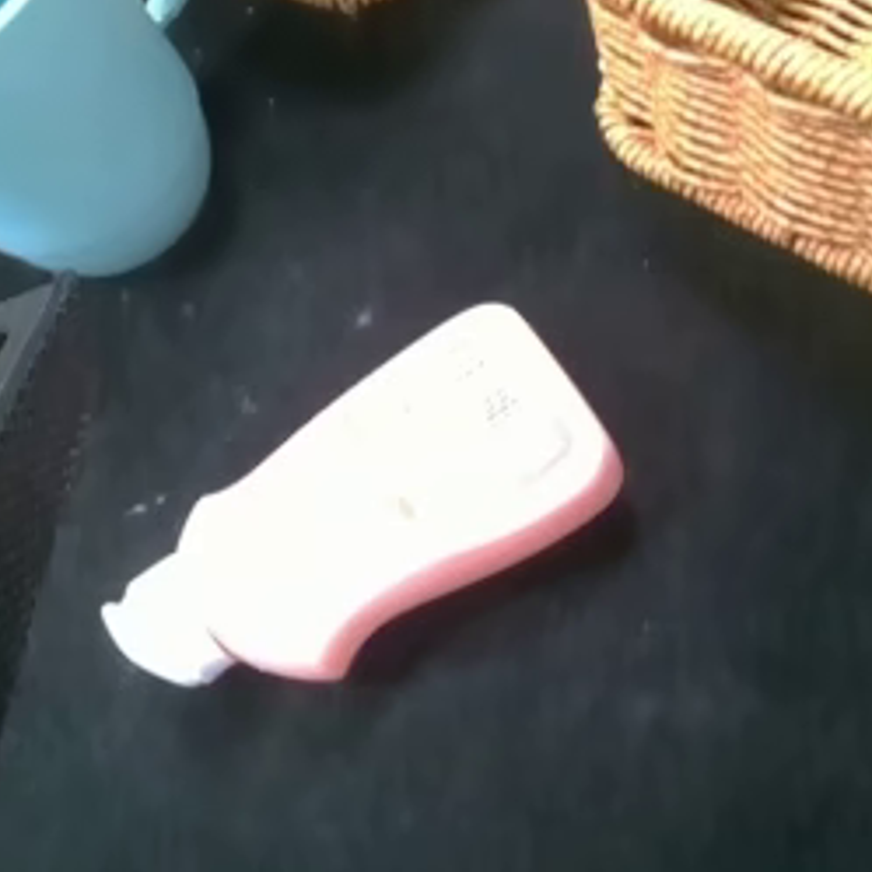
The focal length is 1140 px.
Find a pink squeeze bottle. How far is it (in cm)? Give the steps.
Position in the image: (453, 467)
Opposite edges: (148, 667), (570, 385)
Size in the image = √((570 − 148)² + (667 − 385)²) = 508 px
True size ≈ 11.1 cm
Distance from the camera = focal length × true size / size in the image = 1140 × 11.1 / 508 = 24.9 cm
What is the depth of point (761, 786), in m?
0.22
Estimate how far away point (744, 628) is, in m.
0.23
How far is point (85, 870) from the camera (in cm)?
25.0
